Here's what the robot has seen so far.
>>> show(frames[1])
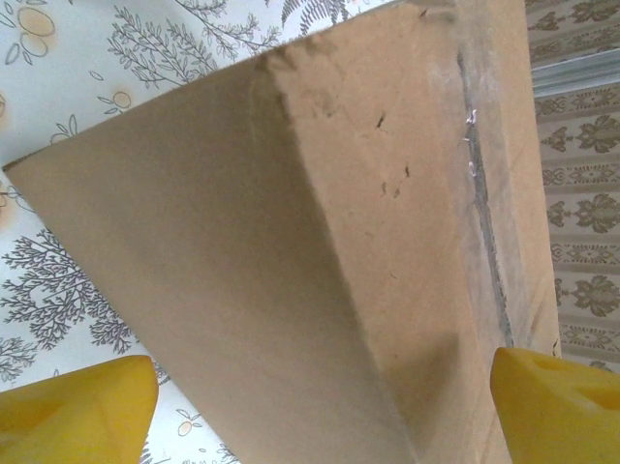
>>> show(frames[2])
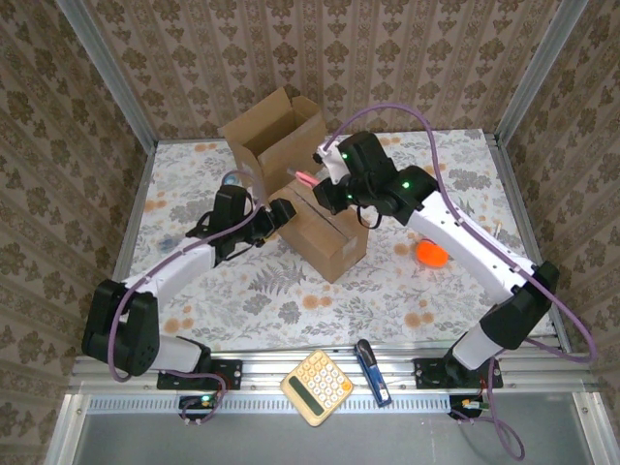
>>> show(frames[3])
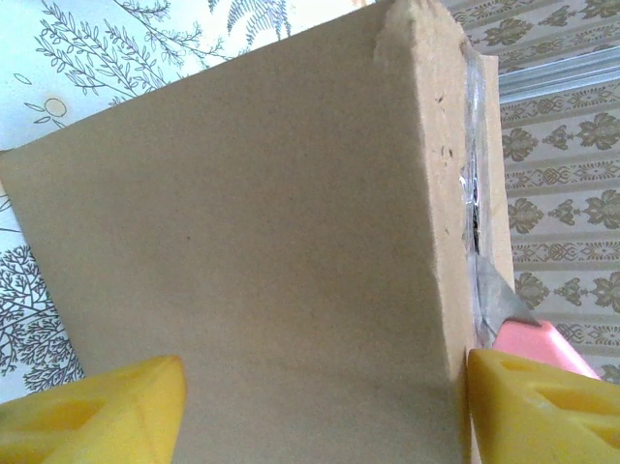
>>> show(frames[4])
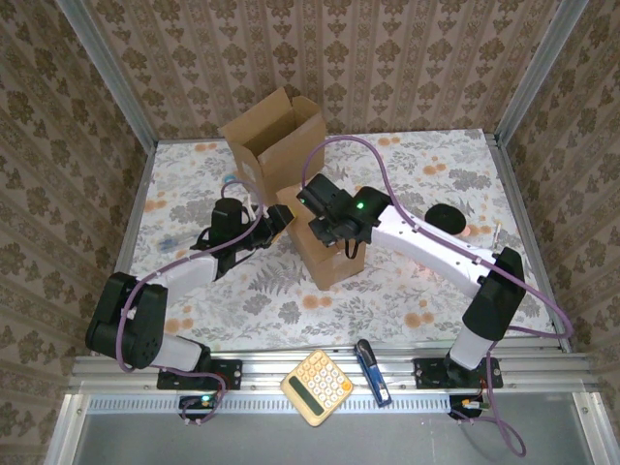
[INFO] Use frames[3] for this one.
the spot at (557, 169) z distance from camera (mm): 690
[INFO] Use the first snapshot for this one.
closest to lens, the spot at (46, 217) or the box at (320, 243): box at (320, 243)
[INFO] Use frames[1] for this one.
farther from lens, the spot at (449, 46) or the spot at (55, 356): spot at (55, 356)
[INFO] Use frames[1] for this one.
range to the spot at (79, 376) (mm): 80
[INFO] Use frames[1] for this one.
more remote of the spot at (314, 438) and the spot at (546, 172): spot at (546, 172)
